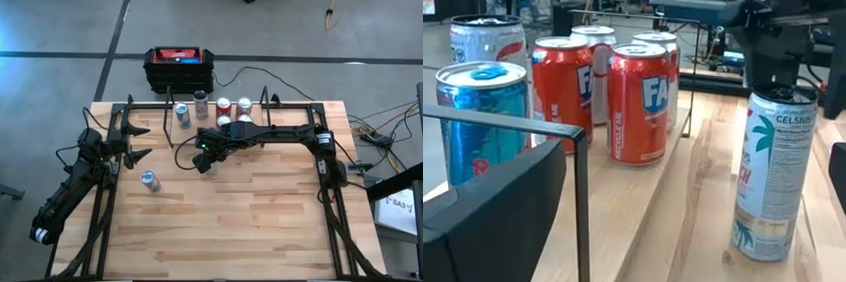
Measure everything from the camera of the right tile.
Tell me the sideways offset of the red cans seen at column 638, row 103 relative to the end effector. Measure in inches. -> left: 1.5 in
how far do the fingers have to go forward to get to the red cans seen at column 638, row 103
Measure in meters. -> 0.249 m
